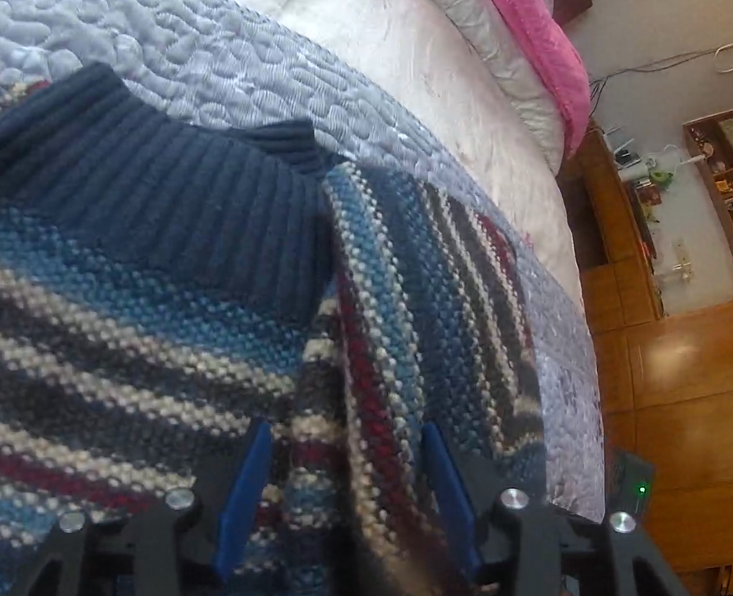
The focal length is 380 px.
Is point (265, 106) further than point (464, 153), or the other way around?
point (464, 153)

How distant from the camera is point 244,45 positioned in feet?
0.67

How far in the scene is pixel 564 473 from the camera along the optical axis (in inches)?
16.23

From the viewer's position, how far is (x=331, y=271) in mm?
161

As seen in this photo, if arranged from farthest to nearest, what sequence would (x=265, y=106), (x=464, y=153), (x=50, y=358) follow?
(x=464, y=153)
(x=265, y=106)
(x=50, y=358)

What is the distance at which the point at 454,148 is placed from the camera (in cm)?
40.7

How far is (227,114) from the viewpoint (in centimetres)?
18.8

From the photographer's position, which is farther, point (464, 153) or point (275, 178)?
point (464, 153)

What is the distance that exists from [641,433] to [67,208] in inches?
70.76

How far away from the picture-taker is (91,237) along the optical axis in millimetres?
97

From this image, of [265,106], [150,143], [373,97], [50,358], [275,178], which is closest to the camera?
[50,358]

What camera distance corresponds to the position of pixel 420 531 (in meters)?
0.10

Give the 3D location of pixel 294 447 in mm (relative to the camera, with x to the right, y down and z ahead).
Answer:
(-24, 50, 121)

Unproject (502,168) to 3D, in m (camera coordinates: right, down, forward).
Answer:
(0.210, -0.203, 0.538)

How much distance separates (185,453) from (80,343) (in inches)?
1.86

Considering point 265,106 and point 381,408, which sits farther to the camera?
point 265,106

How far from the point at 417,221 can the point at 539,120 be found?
32.52 inches

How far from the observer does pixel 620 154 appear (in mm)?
1787

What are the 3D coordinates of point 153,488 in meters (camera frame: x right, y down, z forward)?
(-0.063, 0.055, 0.088)

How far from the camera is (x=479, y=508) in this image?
0.07m

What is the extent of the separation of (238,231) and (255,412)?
6.6 cm

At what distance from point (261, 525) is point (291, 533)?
0.035ft

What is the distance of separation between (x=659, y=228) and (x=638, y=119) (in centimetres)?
68.2
